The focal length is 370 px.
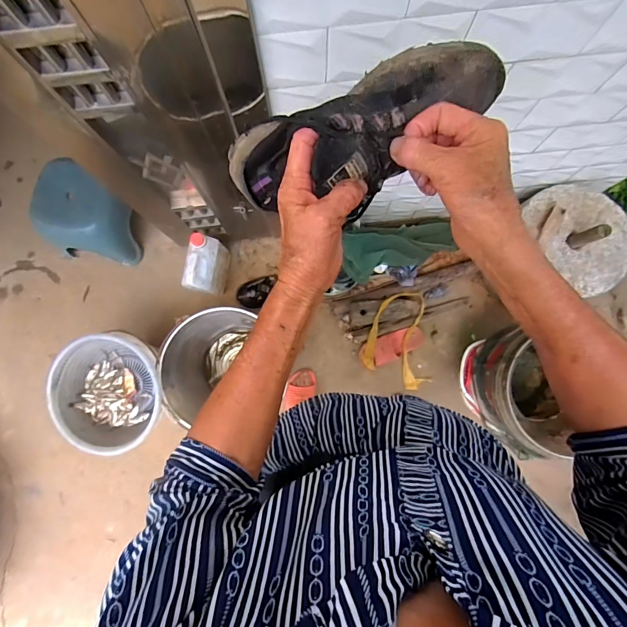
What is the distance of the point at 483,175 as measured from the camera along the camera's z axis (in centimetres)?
24.5

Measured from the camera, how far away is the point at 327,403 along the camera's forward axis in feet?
1.481

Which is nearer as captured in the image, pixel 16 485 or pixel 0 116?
pixel 16 485

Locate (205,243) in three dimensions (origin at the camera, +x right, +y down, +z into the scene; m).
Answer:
(-0.302, -0.196, 1.044)

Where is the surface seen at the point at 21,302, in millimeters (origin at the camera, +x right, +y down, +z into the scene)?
(-962, -36, 1230)

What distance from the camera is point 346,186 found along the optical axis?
278mm

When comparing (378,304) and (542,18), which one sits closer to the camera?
(542,18)

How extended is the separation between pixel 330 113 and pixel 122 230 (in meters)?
1.040

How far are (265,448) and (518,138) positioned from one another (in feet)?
2.792

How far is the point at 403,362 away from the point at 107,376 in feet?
2.847

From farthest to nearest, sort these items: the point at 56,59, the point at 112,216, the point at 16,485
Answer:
the point at 16,485, the point at 112,216, the point at 56,59

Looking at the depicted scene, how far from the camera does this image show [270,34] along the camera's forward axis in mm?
490

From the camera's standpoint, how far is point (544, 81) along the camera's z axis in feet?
2.101

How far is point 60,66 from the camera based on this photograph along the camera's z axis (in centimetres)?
51.1

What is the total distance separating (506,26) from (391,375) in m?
0.876

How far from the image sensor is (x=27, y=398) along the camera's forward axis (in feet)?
3.922

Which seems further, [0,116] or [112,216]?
[0,116]

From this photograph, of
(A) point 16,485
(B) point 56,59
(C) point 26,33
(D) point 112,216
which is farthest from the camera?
(A) point 16,485

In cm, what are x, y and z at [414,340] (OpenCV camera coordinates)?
(32.5, 8.6, 119.8)

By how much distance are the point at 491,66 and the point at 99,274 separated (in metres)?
1.279

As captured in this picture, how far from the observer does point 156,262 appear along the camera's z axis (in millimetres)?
1226

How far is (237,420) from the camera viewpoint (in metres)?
0.297

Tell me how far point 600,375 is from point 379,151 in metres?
0.229
